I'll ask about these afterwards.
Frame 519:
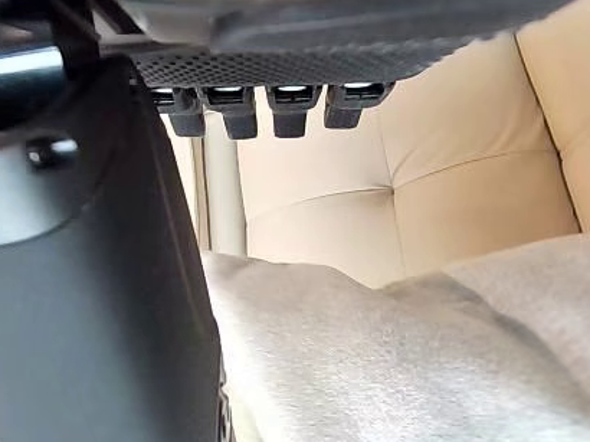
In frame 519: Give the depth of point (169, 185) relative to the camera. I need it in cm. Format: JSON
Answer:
{"result_cm": 6.4}
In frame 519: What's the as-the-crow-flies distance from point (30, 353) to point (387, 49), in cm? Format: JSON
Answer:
{"result_cm": 6.8}
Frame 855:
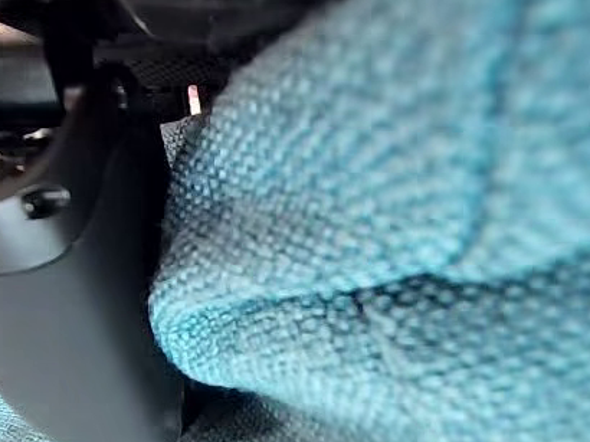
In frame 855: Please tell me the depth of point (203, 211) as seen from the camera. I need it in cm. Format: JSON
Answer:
{"result_cm": 6.0}
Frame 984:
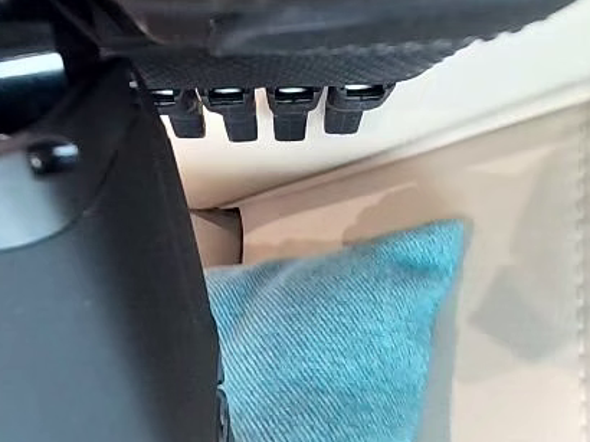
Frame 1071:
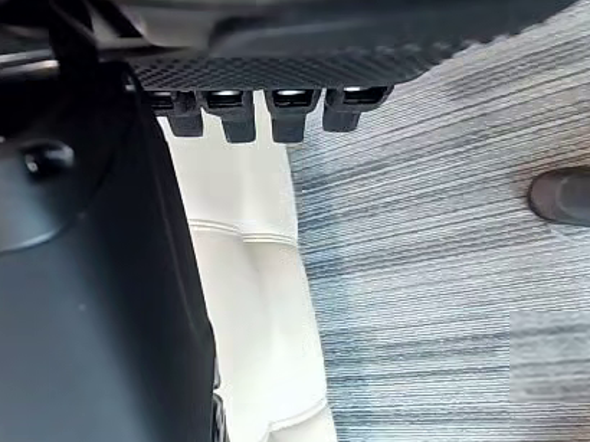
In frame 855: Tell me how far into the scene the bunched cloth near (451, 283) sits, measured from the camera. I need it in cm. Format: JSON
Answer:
{"result_cm": 5.1}
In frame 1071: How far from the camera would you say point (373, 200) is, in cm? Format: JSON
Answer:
{"result_cm": 61.3}
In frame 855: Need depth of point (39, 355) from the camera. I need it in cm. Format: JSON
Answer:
{"result_cm": 6.0}
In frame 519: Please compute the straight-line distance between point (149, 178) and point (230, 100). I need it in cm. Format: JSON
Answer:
{"result_cm": 5.6}
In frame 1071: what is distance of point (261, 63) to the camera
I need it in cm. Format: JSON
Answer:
{"result_cm": 6.7}
